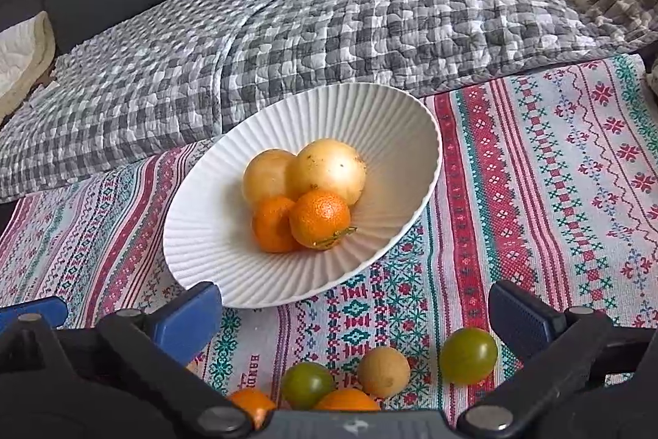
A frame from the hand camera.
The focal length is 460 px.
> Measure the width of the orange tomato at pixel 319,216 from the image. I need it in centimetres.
3.8 centimetres
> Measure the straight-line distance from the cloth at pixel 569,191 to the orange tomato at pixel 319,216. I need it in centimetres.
16.0 centimetres
